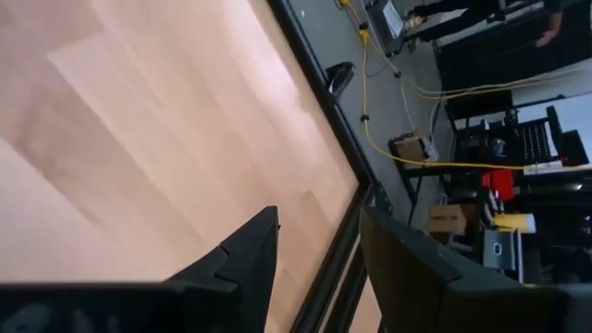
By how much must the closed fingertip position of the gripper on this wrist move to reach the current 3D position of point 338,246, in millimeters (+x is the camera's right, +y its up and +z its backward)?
(44, -82, -270)

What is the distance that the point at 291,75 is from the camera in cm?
37.0

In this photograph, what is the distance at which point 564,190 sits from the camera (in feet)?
9.088

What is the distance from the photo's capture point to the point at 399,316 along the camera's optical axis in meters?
0.079

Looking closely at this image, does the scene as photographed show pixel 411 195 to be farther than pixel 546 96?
No

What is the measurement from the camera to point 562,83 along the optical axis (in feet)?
10.773

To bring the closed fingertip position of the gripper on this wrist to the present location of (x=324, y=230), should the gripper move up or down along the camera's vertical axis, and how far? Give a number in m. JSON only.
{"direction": "down", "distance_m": 0.062}

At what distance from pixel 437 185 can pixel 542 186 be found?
94.5cm

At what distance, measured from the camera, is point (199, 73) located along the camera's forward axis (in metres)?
0.268

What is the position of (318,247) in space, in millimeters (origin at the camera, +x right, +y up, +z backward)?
(28, -98, -364)

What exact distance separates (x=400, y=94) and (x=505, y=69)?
149.3 cm

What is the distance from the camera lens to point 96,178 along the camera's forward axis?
19.7 cm

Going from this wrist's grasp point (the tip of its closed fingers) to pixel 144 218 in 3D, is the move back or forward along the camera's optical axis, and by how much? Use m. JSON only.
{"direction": "forward", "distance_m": 0.107}

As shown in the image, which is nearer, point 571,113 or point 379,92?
point 379,92

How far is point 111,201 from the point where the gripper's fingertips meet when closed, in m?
0.163

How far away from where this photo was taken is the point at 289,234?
0.329m

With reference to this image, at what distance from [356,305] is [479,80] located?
4.120m

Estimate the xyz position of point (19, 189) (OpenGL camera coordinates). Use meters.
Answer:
(-0.155, -0.013, -0.168)

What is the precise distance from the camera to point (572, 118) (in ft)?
10.043

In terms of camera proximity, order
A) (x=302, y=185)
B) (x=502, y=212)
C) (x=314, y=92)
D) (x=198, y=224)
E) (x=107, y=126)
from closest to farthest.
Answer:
(x=107, y=126)
(x=198, y=224)
(x=302, y=185)
(x=314, y=92)
(x=502, y=212)

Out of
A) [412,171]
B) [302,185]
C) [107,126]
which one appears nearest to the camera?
[107,126]

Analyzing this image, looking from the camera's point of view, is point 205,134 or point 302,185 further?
point 302,185

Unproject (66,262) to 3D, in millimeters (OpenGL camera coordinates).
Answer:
(-137, -57, -178)

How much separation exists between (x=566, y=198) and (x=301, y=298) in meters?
3.345

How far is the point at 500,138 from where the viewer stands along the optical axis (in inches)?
76.24

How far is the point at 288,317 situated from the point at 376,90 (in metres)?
2.549

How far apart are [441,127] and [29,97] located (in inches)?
167.21
